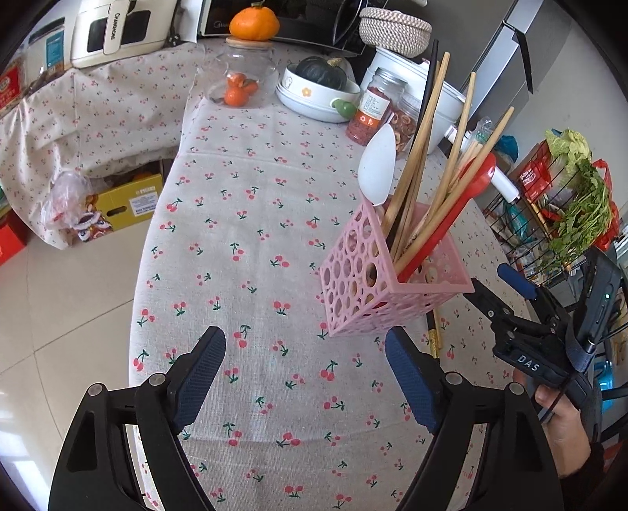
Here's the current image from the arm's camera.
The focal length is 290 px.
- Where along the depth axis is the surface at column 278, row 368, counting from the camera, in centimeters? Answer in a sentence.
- The camera sees the surface at column 278, row 368 at a depth of 17.3 centimeters.
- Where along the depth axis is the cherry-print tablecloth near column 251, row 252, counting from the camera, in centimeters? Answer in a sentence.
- The camera sees the cherry-print tablecloth near column 251, row 252 at a depth of 21.8 centimeters.
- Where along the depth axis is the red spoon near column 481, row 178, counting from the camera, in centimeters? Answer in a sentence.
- The camera sees the red spoon near column 481, row 178 at a depth of 14.1 centimeters.
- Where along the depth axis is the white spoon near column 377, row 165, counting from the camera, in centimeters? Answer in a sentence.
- The camera sees the white spoon near column 377, row 165 at a depth of 11.4 centimeters.
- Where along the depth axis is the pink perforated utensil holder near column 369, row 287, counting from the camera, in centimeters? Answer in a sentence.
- The camera sees the pink perforated utensil holder near column 369, row 287 at a depth of 14.3 centimeters.
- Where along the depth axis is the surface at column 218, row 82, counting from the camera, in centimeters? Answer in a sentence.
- The camera sees the surface at column 218, row 82 at a depth of 30.0 centimeters.
